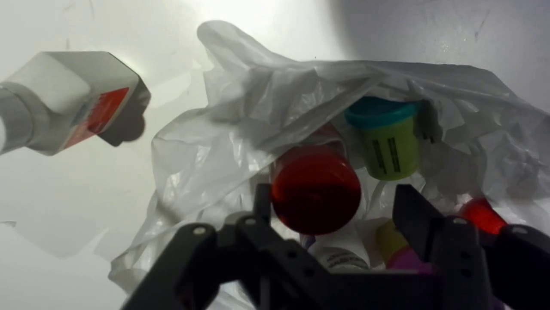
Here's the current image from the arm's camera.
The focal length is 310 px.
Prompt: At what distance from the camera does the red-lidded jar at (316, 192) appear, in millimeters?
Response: 146 mm

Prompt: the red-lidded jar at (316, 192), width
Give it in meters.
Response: 0.042 m

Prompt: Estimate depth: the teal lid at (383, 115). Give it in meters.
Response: 0.200 m

